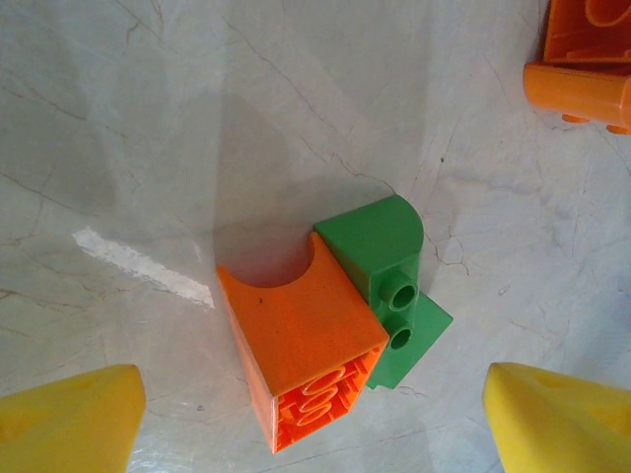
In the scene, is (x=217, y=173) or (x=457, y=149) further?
(x=457, y=149)

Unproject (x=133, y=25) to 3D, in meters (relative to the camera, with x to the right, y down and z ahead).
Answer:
(-0.033, -0.040, 0.073)

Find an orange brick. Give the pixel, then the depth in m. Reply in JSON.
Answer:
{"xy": [306, 345], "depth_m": 0.091}

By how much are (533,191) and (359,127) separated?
101 millimetres

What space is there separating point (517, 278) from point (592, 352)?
201 mm

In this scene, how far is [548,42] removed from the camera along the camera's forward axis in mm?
122

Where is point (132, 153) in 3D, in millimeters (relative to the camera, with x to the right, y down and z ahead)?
(-38, -18, 83)

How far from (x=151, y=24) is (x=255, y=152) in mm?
35

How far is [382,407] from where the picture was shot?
191 mm

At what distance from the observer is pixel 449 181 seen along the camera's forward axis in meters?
0.136

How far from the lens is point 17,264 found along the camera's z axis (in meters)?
0.082

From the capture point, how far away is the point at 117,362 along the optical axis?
0.106 metres

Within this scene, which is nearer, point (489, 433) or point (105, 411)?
point (105, 411)

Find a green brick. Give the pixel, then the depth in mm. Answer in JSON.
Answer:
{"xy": [389, 266], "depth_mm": 97}

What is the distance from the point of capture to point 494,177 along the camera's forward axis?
0.148 meters

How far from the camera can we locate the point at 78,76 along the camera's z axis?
0.237 ft

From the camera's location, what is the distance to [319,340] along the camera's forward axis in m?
0.092

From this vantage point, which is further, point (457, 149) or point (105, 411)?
point (457, 149)

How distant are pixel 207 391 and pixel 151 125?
88 millimetres
